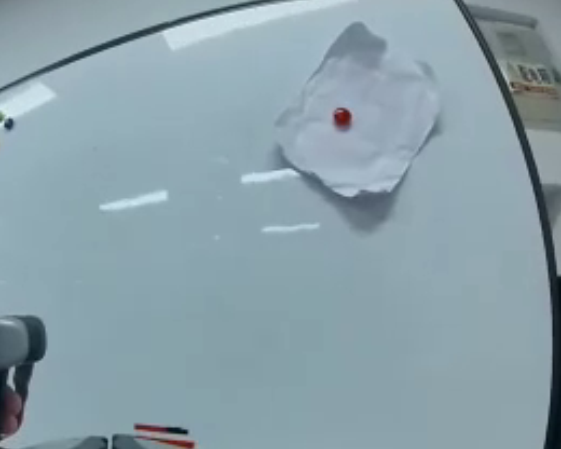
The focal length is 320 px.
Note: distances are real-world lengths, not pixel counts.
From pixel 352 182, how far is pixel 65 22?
57.65 inches

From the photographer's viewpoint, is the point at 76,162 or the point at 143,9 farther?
the point at 143,9

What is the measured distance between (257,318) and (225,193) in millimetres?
208

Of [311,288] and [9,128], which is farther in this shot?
[9,128]

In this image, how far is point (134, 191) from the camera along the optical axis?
54.6 centimetres

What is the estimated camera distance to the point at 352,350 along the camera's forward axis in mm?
500

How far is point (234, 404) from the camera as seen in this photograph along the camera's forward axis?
1.533 feet

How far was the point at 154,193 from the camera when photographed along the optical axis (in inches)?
21.50

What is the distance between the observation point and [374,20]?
0.645 m

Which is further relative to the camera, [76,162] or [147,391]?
[76,162]

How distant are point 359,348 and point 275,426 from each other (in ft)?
0.560

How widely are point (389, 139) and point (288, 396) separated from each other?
1.420ft

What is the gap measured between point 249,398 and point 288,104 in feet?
1.591

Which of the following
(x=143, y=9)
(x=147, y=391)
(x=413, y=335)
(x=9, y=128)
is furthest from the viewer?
(x=143, y=9)

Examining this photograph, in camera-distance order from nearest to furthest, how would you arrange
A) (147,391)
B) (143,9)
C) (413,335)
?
(147,391) → (413,335) → (143,9)

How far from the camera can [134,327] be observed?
1.594ft

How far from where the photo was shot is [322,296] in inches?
20.34

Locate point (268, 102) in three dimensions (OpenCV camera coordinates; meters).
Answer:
(-0.011, -0.211, 0.593)

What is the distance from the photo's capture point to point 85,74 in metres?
0.611

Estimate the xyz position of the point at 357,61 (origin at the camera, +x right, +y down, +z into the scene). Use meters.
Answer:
(0.148, -0.281, 0.605)

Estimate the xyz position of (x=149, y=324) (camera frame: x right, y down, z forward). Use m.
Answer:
(-0.203, 0.164, 0.489)

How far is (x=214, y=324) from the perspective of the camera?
0.496m

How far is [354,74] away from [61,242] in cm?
61.5
